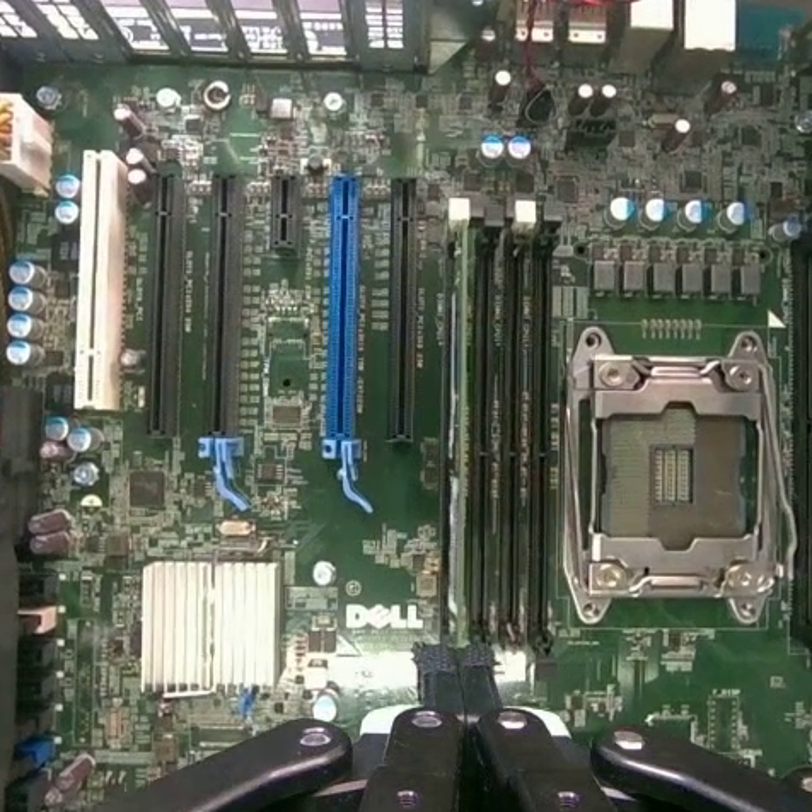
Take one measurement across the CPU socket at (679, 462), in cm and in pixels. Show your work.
Real size ≈ 8.3 cm
Edges: (679, 357), (679, 596)
Size in the image = 596 − 357 = 239 px
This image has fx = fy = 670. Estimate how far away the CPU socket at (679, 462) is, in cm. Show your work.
Depth = focal length × real size ÷ size in the image = 670 × 8.3 ÷ 239 = 23.3 cm
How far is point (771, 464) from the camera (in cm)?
23.6
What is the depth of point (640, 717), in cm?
23.4
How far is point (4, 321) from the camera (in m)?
0.230
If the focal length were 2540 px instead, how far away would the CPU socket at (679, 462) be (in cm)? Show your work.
Depth = focal length × real size ÷ size in the image = 2540 × 8.3 ÷ 239 = 88.2 cm
